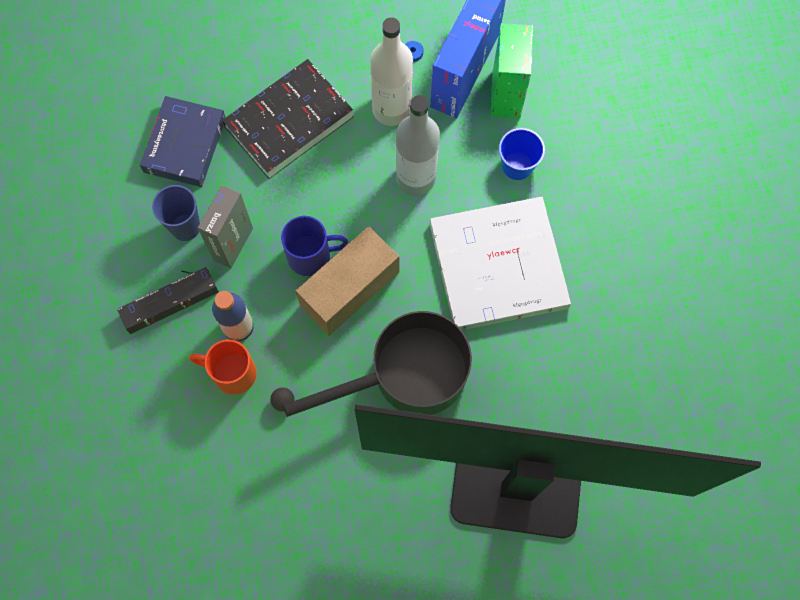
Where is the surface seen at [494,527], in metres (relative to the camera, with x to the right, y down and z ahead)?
(0.163, 0.392, 1.845)

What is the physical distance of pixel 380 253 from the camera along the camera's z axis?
1.902m

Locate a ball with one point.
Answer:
[281, 398]

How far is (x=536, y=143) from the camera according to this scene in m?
2.003

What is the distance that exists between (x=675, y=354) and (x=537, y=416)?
279 millimetres

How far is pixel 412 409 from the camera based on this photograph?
6.088 feet

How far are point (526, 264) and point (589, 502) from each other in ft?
1.442

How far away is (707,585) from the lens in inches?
71.94

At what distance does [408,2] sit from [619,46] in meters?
0.430

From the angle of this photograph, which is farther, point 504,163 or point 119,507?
point 504,163

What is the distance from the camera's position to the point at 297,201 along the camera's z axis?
2.029m

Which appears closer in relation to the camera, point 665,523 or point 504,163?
point 665,523

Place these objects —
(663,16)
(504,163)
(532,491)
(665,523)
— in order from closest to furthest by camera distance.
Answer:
(532,491) < (665,523) < (504,163) < (663,16)

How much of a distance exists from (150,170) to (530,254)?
0.730 metres

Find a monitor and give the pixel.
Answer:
[536, 467]

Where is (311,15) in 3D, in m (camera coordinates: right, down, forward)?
(-0.177, -0.570, 2.146)

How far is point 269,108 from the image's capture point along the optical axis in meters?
2.051

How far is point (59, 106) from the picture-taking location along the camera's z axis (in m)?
2.085

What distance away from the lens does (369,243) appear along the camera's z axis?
6.257 feet
